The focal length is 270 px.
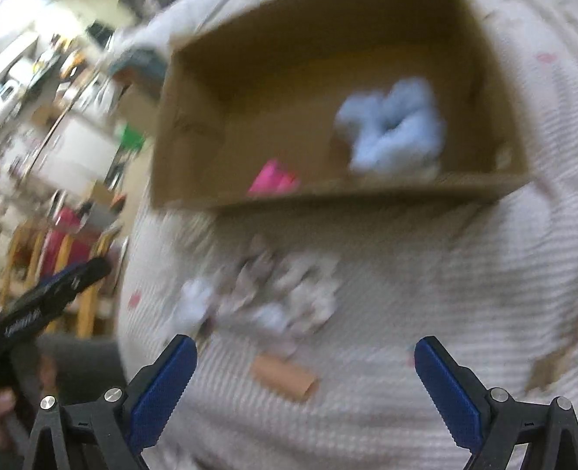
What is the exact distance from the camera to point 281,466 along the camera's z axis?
14.7 centimetres

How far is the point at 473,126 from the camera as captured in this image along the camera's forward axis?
0.175m

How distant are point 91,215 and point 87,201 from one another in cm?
13.1

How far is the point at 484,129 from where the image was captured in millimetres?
164

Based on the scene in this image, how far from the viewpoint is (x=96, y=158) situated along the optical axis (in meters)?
2.063

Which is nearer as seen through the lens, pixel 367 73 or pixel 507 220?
pixel 507 220

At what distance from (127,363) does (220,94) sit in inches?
14.00

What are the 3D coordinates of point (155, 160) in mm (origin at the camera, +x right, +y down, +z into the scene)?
(-124, -71, 221)

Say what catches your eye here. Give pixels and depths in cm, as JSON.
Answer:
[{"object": "small tan cylinder", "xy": [285, 379], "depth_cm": 16.9}]

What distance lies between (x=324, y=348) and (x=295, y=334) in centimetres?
2.6

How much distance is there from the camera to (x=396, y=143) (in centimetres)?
16.5

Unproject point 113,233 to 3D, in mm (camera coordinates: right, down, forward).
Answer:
(-1192, -45, 1538)

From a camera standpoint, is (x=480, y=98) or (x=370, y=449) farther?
(x=480, y=98)

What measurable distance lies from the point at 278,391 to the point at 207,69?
1.110 ft

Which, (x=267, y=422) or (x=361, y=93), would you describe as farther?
(x=361, y=93)

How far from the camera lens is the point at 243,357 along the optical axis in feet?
0.670

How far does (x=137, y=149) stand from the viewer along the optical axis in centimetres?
200.9

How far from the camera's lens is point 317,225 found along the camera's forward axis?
0.210 metres
